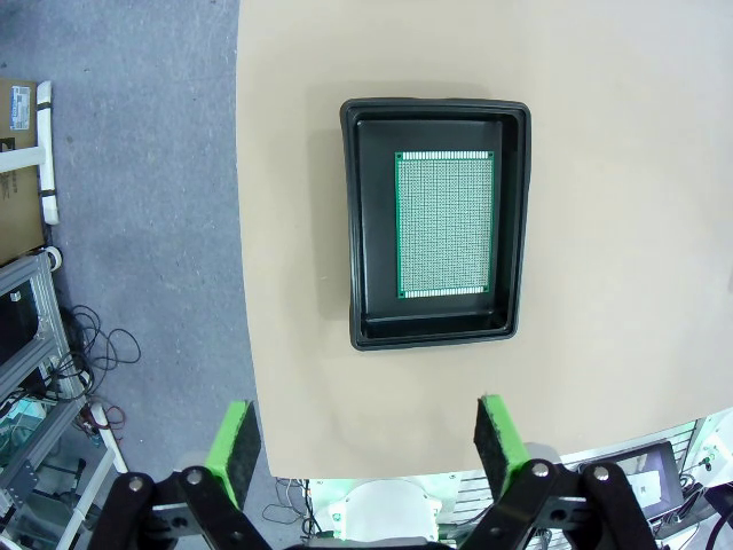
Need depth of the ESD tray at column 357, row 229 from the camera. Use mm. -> About 293 millimetres
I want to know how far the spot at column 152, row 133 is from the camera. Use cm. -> About 105.4 centimetres
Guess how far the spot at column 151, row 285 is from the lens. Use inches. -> About 48.2 inches
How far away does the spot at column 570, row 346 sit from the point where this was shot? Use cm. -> About 37.7 centimetres
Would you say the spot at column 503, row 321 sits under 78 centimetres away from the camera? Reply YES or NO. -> YES
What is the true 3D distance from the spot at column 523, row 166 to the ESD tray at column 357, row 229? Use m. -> About 0.133 metres
